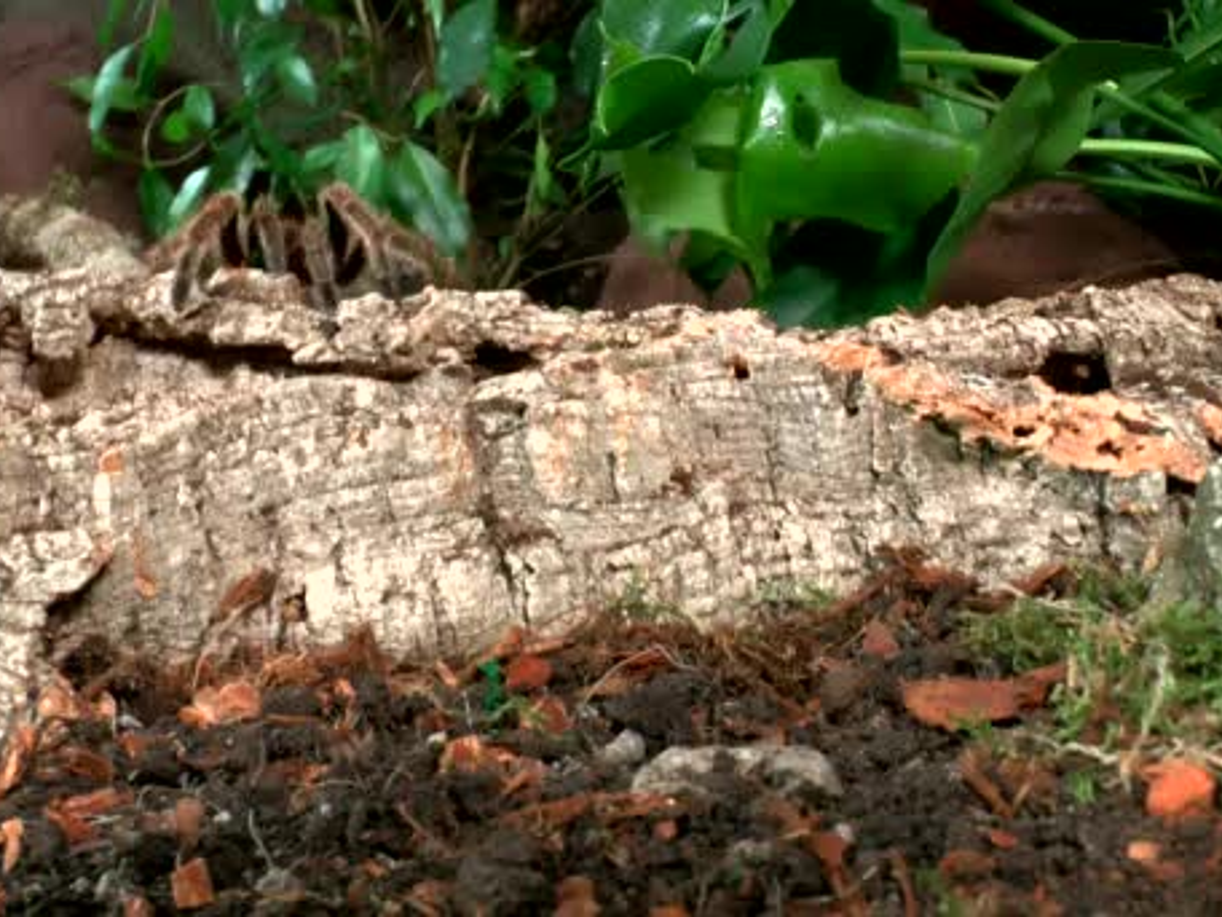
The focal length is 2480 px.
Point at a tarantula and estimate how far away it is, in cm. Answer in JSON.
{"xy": [301, 248], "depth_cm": 105.4}
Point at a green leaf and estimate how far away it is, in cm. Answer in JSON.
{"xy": [1041, 130], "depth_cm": 87.6}
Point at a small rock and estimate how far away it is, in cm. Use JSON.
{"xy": [743, 765], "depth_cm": 63.1}
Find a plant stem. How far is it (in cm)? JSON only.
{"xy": [1215, 162], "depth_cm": 99.9}
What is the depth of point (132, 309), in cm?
78.1
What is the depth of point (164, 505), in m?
0.731
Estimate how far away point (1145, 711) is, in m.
0.624
